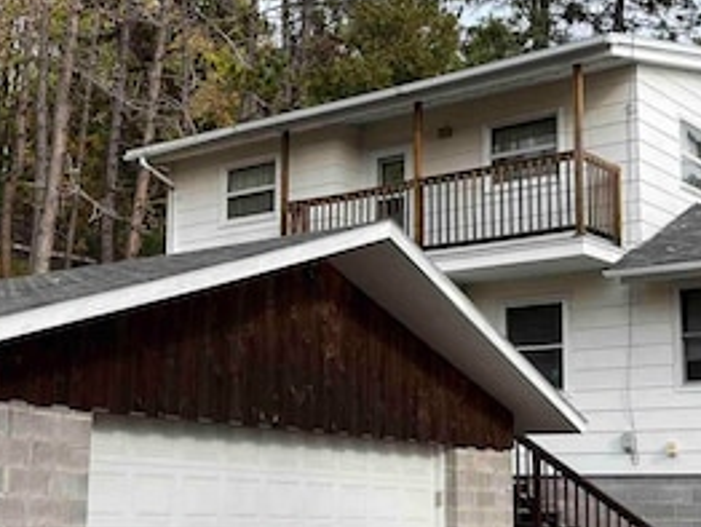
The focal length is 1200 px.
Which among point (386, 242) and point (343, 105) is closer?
point (386, 242)

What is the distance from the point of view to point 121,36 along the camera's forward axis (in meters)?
26.2

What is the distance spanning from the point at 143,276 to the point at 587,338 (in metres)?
8.33

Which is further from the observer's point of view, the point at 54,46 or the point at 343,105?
the point at 54,46

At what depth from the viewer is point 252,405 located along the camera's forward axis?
10.1 m

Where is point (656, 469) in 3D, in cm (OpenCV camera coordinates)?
(375, 254, 1506)

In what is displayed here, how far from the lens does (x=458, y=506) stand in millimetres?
12417

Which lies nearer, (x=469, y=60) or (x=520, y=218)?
(x=520, y=218)

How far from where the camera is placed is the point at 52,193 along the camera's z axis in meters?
23.1

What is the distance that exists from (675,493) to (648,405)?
1.12 metres

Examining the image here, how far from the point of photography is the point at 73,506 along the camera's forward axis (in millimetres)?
8395

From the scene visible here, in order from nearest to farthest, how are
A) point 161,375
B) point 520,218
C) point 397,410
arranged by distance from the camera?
point 161,375 < point 397,410 < point 520,218

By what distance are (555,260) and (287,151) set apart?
5.38 metres

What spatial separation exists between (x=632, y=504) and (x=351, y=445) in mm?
5237

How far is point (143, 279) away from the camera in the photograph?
8.77 meters

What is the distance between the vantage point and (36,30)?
25101mm

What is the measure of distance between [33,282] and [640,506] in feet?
27.5

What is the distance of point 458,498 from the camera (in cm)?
1245

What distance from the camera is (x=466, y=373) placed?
41.9ft

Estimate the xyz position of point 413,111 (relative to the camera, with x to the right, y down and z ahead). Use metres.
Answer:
(0.89, -2.19, 17.54)

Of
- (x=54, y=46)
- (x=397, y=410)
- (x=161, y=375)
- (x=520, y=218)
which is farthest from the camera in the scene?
(x=54, y=46)

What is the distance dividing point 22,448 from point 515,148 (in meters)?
10.6

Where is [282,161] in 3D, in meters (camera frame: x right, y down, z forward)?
(-1.09, -1.59, 18.92)
